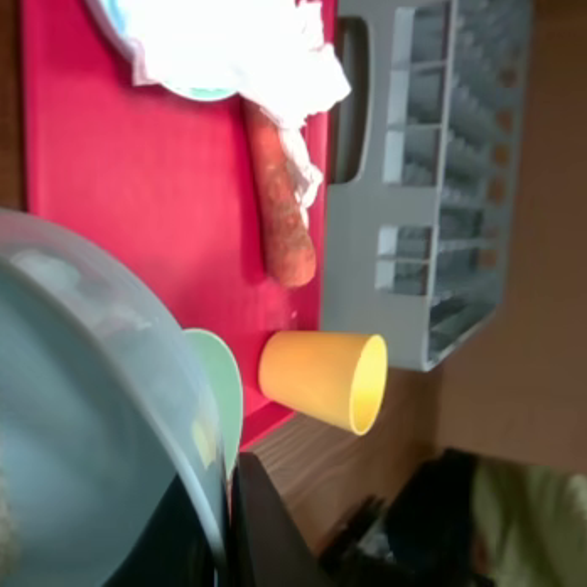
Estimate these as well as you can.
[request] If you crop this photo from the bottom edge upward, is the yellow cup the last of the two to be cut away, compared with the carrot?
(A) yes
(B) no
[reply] B
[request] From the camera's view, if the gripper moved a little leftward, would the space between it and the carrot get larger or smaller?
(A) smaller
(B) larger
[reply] B
